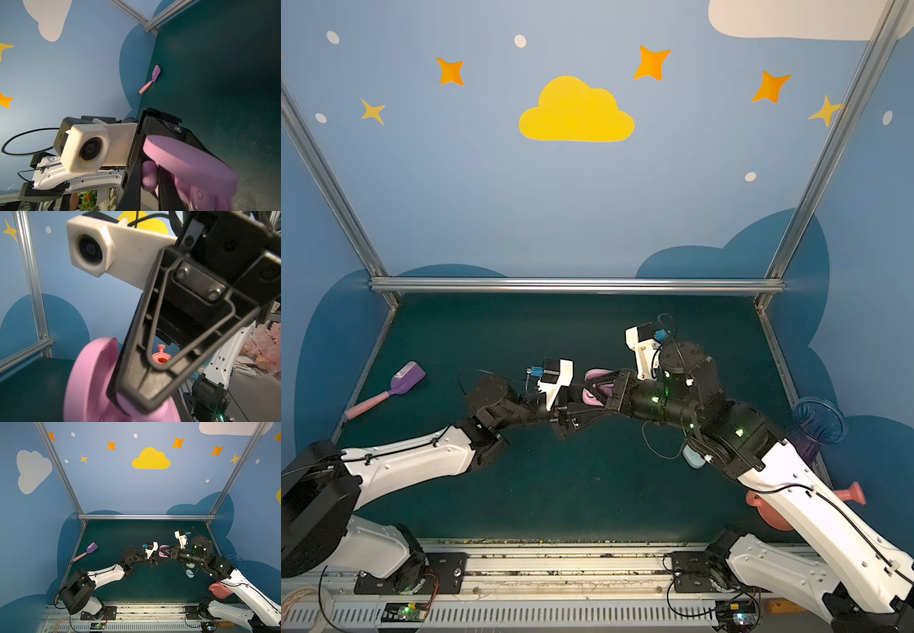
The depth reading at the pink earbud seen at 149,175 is 7.9 centimetres.
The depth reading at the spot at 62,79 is 60.4 centimetres.
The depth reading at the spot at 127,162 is 15.3 centimetres.
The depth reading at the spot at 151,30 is 77.4 centimetres.
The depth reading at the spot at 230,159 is 32.3 centimetres.
